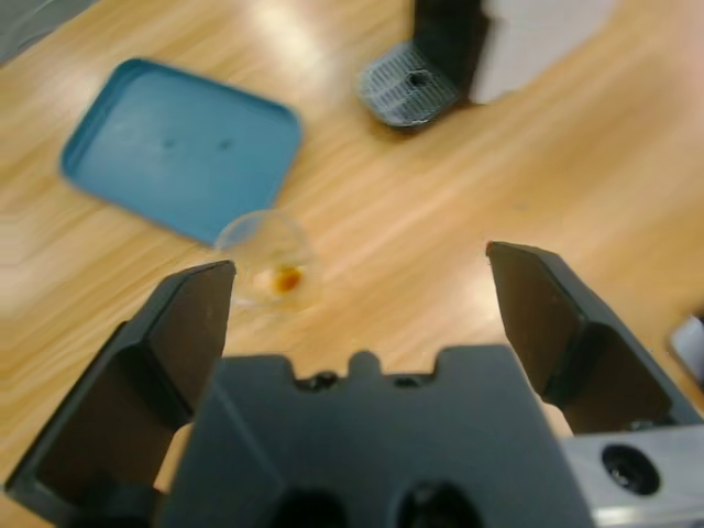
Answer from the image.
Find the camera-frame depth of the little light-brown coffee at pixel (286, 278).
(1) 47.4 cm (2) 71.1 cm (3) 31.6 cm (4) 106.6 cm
(3)
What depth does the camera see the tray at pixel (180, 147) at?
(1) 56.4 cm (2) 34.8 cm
(2)
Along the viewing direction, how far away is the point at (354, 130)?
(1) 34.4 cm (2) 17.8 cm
(1)
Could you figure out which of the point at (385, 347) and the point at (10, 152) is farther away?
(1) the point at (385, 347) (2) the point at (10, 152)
(2)
